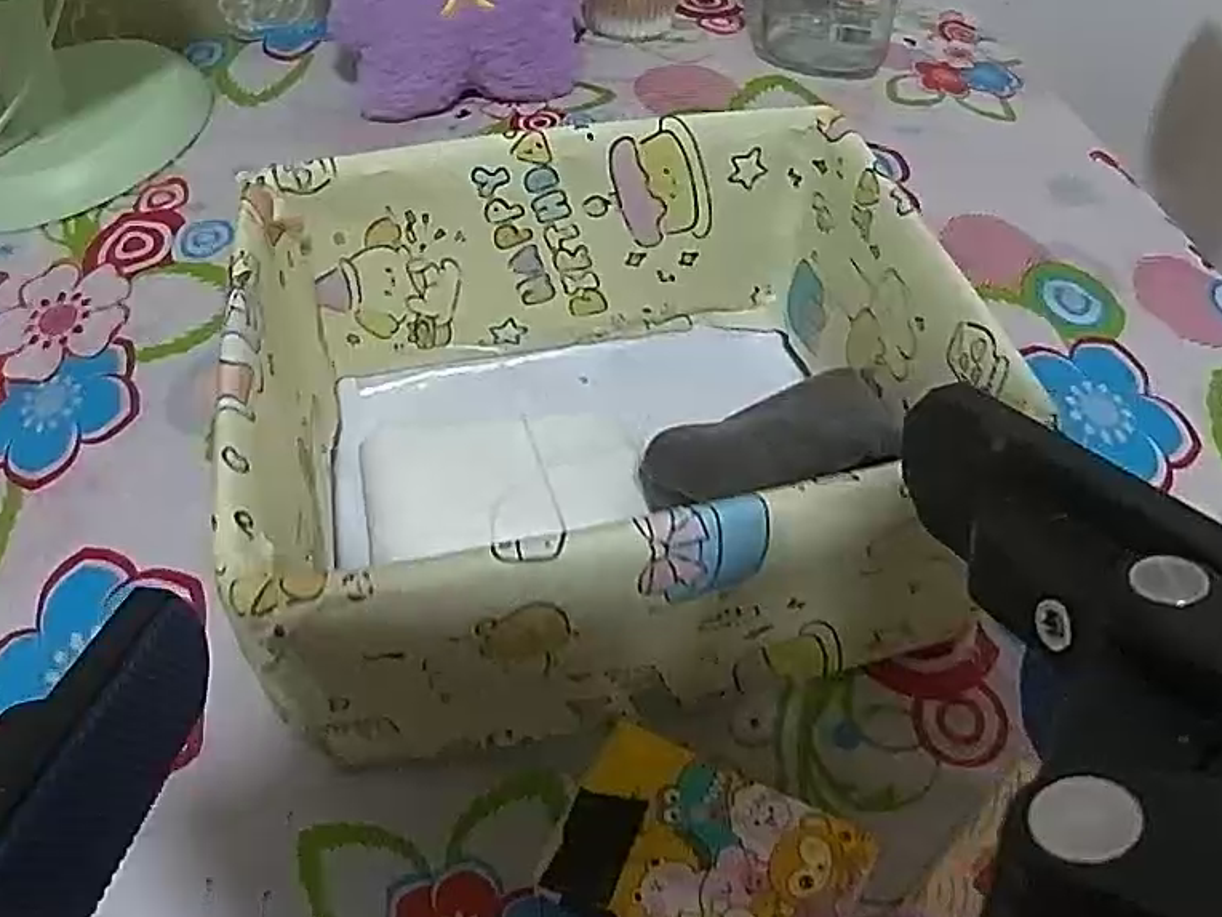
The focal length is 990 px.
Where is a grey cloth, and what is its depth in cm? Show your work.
Location: (832, 423)
Opposite edges: (640, 466), (890, 408)
Apparent span = sqrt((890 - 640)^2 + (466 - 408)^2) = 257 px
True span: about 7.6 cm
Depth = focal length * true span / apparent span = 990 * 7.6 / 257 = 29.3 cm
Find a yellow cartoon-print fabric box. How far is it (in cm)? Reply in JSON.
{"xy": [467, 248], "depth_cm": 31.4}
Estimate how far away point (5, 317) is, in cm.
37.9
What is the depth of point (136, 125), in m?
0.459
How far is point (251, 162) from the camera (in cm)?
46.7
